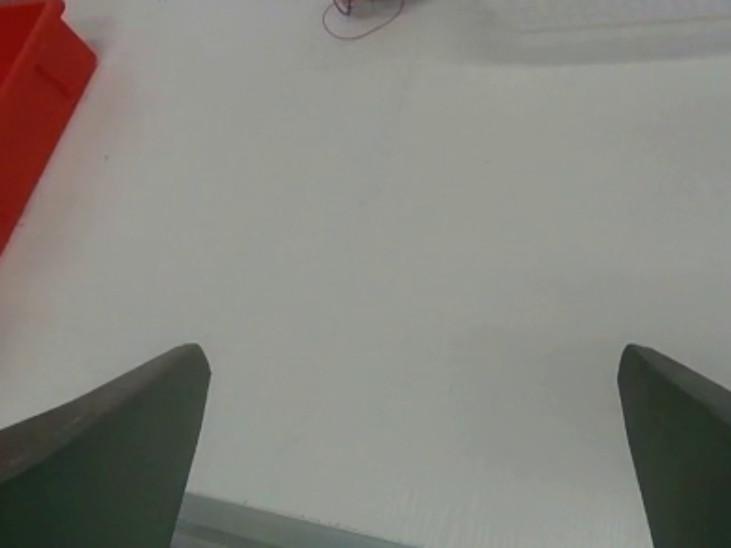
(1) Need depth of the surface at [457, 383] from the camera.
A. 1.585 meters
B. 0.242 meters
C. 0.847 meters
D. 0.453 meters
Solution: D
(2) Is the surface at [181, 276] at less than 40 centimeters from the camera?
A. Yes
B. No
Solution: B
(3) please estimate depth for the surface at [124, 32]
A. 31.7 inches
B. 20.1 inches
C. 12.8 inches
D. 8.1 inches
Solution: A
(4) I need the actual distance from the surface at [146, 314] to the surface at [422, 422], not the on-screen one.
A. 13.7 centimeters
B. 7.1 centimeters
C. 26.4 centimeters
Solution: C
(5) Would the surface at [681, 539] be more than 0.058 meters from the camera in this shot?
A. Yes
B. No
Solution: A
